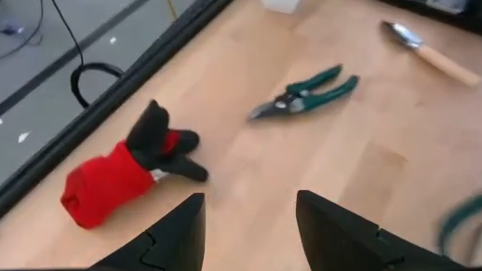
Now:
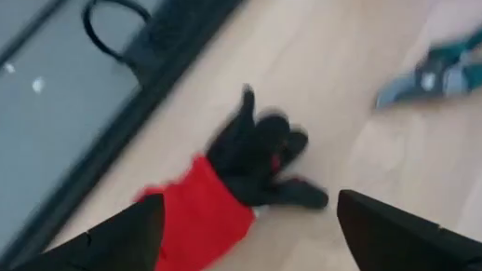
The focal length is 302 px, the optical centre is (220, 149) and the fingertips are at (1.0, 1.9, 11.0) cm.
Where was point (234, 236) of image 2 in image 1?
[136, 190]
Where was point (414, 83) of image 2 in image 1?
[272, 105]
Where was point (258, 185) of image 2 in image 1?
[154, 157]
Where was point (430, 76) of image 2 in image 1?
[283, 102]
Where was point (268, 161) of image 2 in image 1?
[162, 142]
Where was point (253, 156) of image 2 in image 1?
[151, 139]
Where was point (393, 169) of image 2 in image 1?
[255, 159]
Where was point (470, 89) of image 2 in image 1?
[307, 110]
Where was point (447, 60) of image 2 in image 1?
[294, 94]
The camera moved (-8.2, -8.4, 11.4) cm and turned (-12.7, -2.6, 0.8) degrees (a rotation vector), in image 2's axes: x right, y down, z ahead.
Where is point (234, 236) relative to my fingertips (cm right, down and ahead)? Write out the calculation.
In image 1: (136, 190)
Lens distortion: small
With the camera's turn undone = (136, 190) rotated by (12.7, 2.6, -0.8) degrees = (151, 124)
Shift in y = 124 − 236 = -112 px
Pixels from centre = 124 − 149 = -25 px
Depth = (focal length × move down − pixels from centre × move ahead) / shift = (302 × (-8.4) − (-25) × 11.4) / (-112) = (-2536.8 − (-285)) / (-112) = -2251.8 / (-112) = 20.1 cm
Right of the camera = (x − centre x) × depth / focal length = (234 − 220) × 20.1 / 302 = 0.9 cm
Down from the camera = (y − centre y) × depth / focal length = (236 − 149) × 20.1 / 302 = 5.8 cm
Offset = (right, down, depth) − fingertips = (0.9, 5.8, 20.1) − (1.0, 1.9, 11.0) = (-0.1, 3.9, 9.1) cm
Between the fingers? no
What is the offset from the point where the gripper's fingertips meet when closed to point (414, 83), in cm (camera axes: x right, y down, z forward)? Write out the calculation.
In image 1: (272, 105)
Lens distortion: small
With the camera's turn undone = (272, 105) rotated by (12.7, 2.6, -0.8) degrees = (289, 31)
Shift in x = 289 − 414 = -125 px
Pixels from centre = 289 − 220 = 69 px
Depth = (focal length × move right − pixels from centre × move ahead) / shift = (302 × (-8.2) − 69 × 11.4) / (-125) = (-2476.4 − 786.6) / (-125) = -3263 / (-125) = 26.1 cm
Right of the camera ≈ 16.9 cm
Down from the camera ≈ -5.8 cm
Offset = (right, down, depth) − fingertips = (16.9, -5.8, 26.1) − (1.0, 1.9, 11.0) = (15.9, -7.7, 15.1) cm
Between the fingers? no
